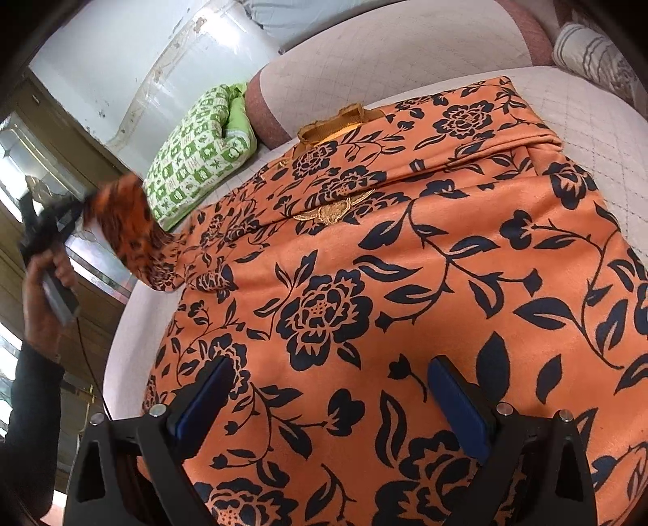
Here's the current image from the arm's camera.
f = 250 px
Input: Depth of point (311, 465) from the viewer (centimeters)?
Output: Maybe 10.3 cm.
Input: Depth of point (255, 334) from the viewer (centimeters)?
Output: Maybe 19.5 cm.
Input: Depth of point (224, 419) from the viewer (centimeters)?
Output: Maybe 15.3 cm.
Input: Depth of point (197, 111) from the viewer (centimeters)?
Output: Maybe 50.0 cm.
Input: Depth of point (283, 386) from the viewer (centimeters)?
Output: Maybe 15.1 cm.
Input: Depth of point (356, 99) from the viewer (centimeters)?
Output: Maybe 43.0 cm.
